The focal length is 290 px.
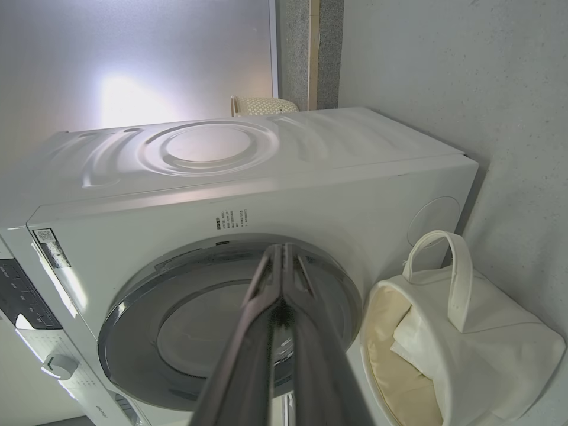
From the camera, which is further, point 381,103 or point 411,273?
point 381,103

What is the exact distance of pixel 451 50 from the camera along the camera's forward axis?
0.572m

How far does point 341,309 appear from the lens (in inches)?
21.07

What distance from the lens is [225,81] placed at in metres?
1.195

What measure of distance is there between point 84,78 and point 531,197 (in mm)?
1369

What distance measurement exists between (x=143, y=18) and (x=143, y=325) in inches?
42.30

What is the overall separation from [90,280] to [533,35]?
76.5 cm

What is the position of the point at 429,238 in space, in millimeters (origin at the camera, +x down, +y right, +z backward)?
(40, 226, -449)

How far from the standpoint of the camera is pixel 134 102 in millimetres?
1139

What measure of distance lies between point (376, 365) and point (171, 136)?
0.673 m

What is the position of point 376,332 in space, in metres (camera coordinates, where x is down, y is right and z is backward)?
(0.270, 0.208, -0.656)

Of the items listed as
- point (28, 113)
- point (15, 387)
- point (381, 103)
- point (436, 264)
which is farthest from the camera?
point (15, 387)

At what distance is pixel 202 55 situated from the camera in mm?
1129

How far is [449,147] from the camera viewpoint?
0.571 meters

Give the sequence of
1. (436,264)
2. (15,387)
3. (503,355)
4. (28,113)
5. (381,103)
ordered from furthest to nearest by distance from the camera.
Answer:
(15,387) → (28,113) → (381,103) → (436,264) → (503,355)

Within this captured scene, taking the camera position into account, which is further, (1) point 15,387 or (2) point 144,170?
(1) point 15,387

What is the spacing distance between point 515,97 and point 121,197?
63.0cm

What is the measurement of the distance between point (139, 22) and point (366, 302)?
1191 mm

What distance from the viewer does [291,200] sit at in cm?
44.9

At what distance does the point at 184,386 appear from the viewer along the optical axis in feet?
1.963

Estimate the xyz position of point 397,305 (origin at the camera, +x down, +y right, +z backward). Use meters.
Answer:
(0.193, 0.236, -0.602)

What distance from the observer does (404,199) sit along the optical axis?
49.9 cm

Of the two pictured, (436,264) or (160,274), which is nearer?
(160,274)
